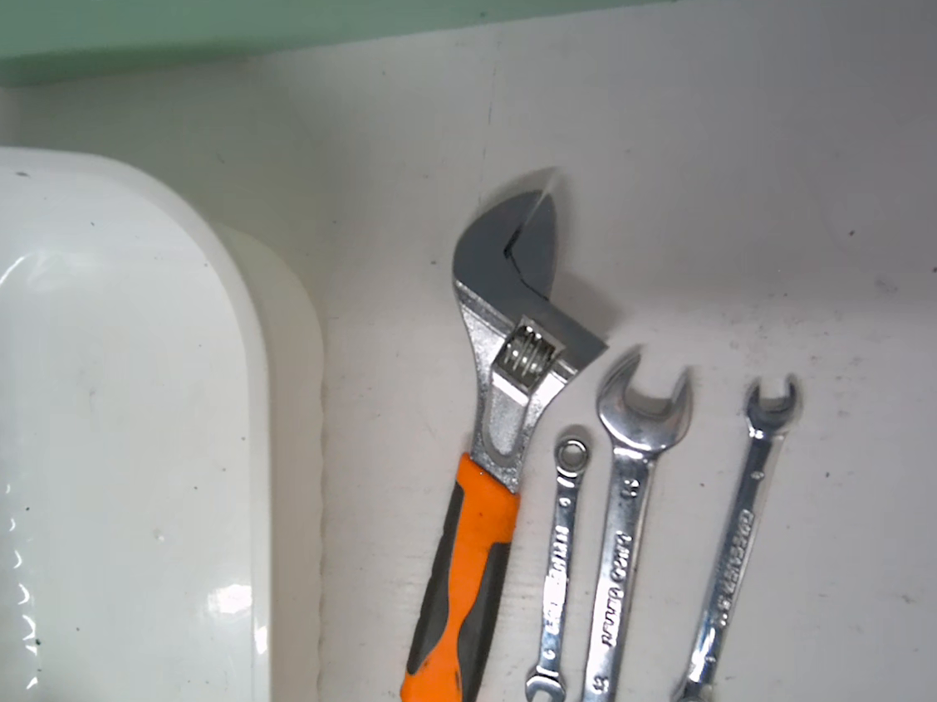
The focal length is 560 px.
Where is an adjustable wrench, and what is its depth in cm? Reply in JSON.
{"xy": [534, 348], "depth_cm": 17.5}
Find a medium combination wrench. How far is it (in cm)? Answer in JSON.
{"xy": [772, 413], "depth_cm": 17.7}
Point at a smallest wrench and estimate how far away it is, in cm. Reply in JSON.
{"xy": [545, 680], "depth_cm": 20.6}
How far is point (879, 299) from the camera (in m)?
0.167
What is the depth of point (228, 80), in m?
0.186
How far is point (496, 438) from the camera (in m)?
0.184
